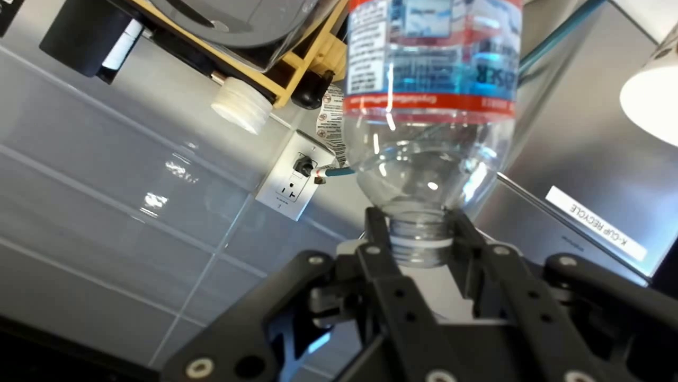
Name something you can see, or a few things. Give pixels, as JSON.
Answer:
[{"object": "clear plastic water bottle", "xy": [429, 63]}]

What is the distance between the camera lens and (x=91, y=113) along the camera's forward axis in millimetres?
475

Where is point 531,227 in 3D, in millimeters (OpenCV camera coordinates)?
(155, 29, 319)

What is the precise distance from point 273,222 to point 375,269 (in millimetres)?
454

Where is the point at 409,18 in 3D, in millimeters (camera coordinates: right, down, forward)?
(23, -59, 132)

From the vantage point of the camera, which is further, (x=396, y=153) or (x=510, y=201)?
(x=510, y=201)

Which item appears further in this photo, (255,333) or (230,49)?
(230,49)

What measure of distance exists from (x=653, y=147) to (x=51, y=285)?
2.205 ft

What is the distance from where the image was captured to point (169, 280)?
53.1 centimetres

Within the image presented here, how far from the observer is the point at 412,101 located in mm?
136

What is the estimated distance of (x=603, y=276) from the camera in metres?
0.11

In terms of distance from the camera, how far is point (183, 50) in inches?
16.14

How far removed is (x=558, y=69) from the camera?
1.015ft

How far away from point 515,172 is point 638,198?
0.12 m

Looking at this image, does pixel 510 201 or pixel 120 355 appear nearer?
pixel 510 201

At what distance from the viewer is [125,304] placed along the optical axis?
0.52 meters

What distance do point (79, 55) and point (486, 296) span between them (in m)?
0.42

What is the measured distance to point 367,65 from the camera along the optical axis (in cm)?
14.2
